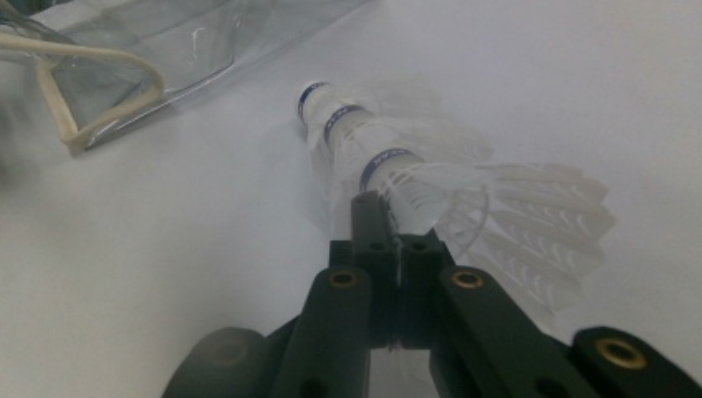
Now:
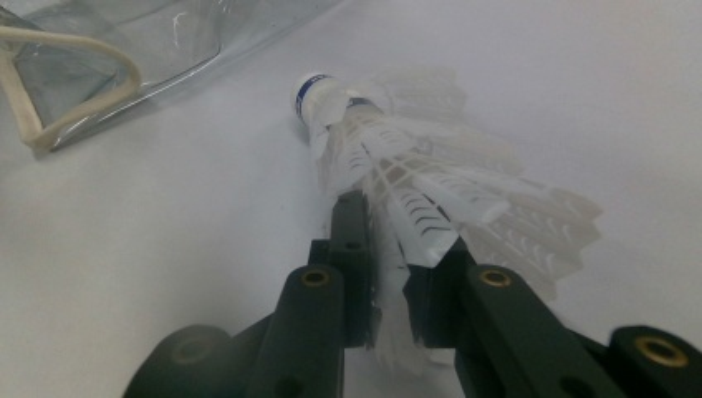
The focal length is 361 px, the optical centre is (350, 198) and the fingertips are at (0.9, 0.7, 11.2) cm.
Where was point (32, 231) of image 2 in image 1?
[70, 218]
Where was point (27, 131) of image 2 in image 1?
[65, 132]
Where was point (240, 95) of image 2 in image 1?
[251, 100]
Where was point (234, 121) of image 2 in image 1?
[244, 124]
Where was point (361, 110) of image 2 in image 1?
[355, 115]
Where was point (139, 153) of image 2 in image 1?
[162, 151]
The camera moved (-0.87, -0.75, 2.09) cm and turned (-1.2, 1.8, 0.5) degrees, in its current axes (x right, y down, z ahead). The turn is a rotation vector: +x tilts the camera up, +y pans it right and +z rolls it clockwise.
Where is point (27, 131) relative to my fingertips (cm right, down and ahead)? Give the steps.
Same point in image 1: (65, 132)
Lens distortion: small
Without the rotation = (65, 132) rotated by (1.2, -1.8, -0.5) degrees = (44, 125)
Disparity in x = 44 - 27 = 17 px
Pixels from centre = 44 - 350 = -306 px
Depth = (focal length × move right - pixels from centre × move ahead) / disparity = (361 × (-0.87) - (-306) × 2.09) / 17 = (-314.07 - (-639.54)) / 17 = 325.47 / 17 = 19.1 cm
Right of the camera ≈ -17.3 cm
Down from the camera ≈ -3.6 cm
Offset = (right, down, depth) - fingertips = (-17.3, -3.6, 19.1) - (0.9, 0.7, 11.2) = (-18.2, -4.3, 7.9) cm
Between the fingers? no
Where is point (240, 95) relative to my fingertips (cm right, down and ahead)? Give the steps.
Same point in image 1: (251, 100)
Lens distortion: small
Without the rotation = (251, 100) rotated by (1.2, -1.8, -0.5) degrees = (237, 92)
Disparity in x = 237 - 240 = -3 px, too small to triangulate
Estimated depth ≈ 20.2 cm
Right of the camera = (x - centre x) × depth / focal length = (240 - 350) × 20.2 / 361 = -6.2 cm
Down from the camera = (y - centre y) × depth / focal length = (95 - 198) × 20.2 / 361 = -5.8 cm
Offset = (right, down, depth) - fingertips = (-6.2, -5.8, 20.2) - (0.9, 0.7, 11.2) = (-7.1, -6.5, 9.0) cm
Between the fingers? no
